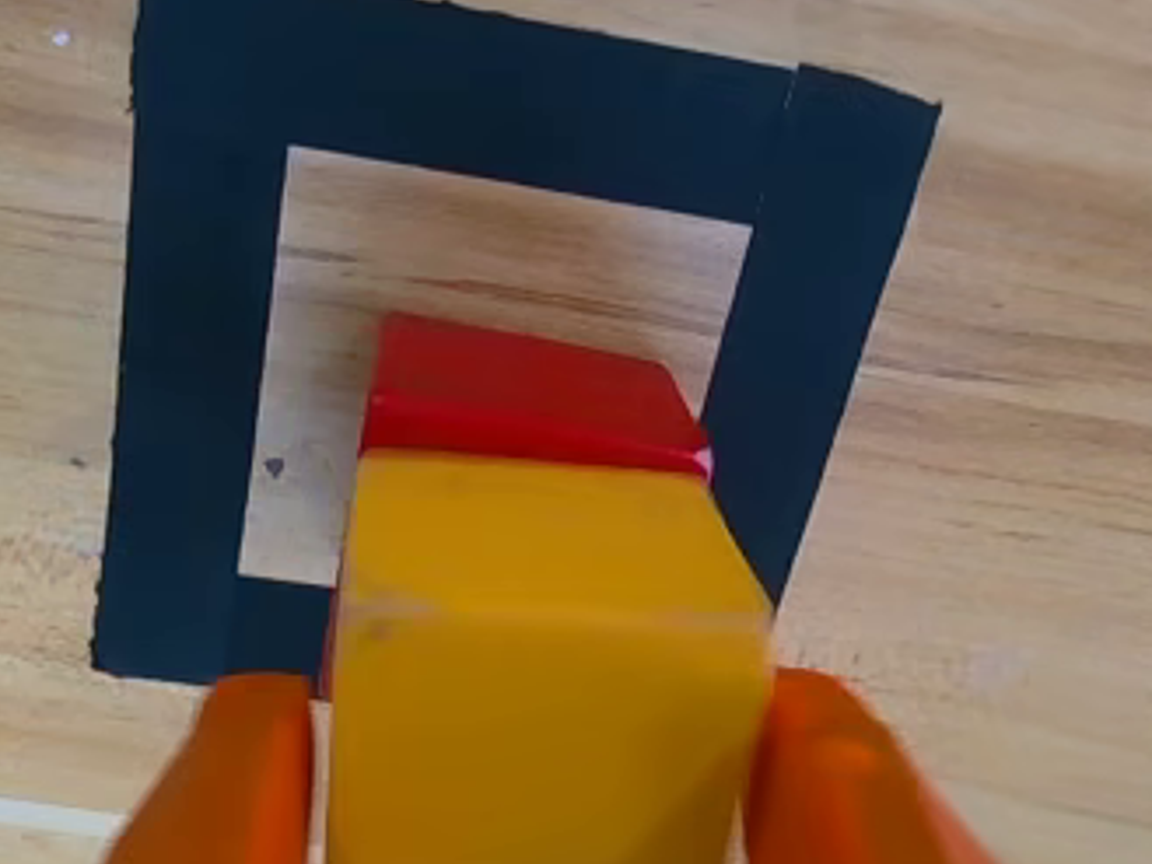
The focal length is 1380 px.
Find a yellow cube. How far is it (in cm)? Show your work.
Position in the image: (551, 673)
Edges: (334, 696), (756, 728)
Span in pixels = sqrt((756 - 334)**2 + (728 - 696)**2) = 423 px
True span ~ 3.8 cm
Distance = focal length * true span / span in pixels = 1380 * 3.8 / 423 = 12.4 cm
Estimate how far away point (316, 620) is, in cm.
21.0
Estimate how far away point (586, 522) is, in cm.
13.7
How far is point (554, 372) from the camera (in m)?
0.175
